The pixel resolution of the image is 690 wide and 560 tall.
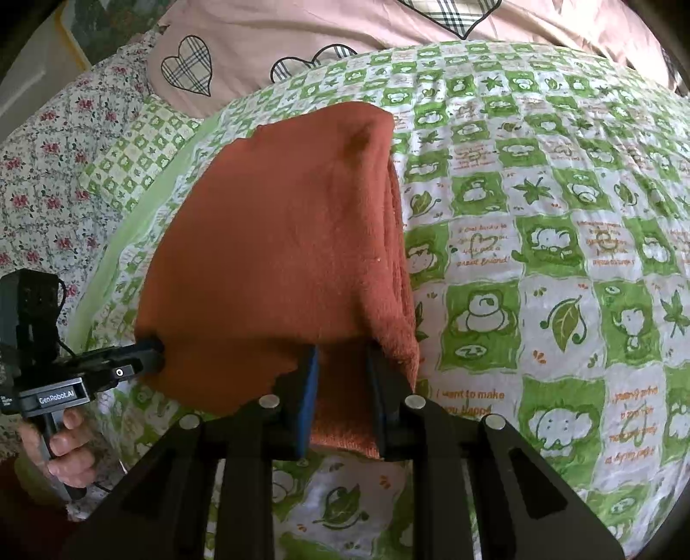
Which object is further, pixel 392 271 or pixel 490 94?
pixel 490 94

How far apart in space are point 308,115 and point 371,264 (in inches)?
7.93

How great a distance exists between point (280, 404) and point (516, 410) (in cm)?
8.4

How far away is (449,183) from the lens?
170mm

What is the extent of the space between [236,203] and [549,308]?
0.22 m

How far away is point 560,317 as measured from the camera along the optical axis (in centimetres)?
8.4

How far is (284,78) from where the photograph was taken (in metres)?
0.42

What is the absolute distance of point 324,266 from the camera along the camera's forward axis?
0.13 meters

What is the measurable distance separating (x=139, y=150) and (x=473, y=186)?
0.76 m

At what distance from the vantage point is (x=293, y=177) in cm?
18.6

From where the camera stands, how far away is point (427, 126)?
225mm

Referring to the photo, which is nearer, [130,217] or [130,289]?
[130,289]

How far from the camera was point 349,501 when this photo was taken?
87mm

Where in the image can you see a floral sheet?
[39,172]

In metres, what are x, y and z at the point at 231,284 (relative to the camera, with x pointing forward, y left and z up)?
(0.149, 0.066, 0.000)

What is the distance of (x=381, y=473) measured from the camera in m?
0.09

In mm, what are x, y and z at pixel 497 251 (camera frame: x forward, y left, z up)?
(121, -81, 18)

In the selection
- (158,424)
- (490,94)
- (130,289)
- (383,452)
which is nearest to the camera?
(383,452)
